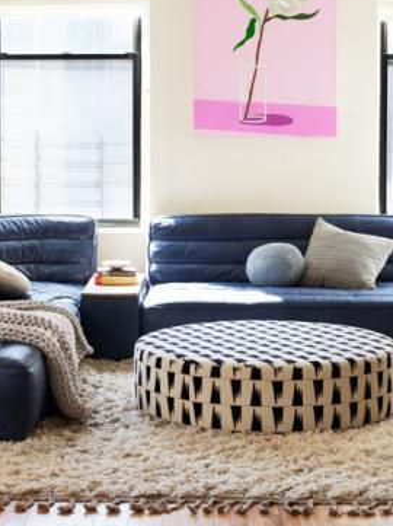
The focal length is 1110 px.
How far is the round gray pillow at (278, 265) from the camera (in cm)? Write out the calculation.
Endpoints: (245, 264), (305, 264)
Actual size ≈ 34.7 cm
Size in pixels = 305 − 245 = 60 px
Depth = focal length × actual size ÷ size in pixels = 1110 × 34.7 ÷ 60 = 642.0 cm
